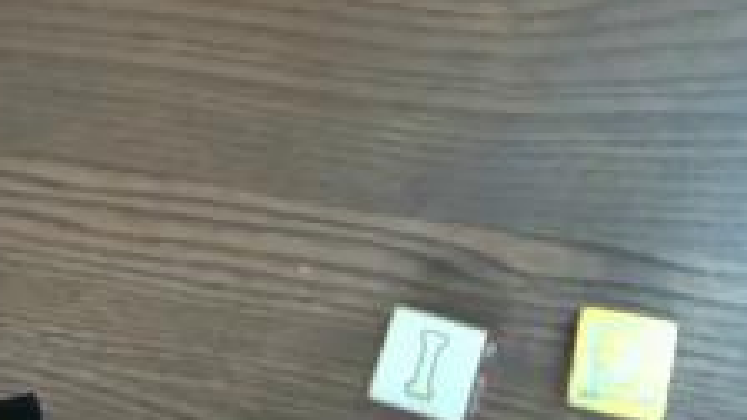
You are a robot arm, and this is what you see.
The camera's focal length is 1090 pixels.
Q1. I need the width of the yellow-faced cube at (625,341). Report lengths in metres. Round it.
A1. Somewhere near 0.03 m.

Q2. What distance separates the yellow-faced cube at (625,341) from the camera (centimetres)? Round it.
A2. Its depth is about 33 cm.

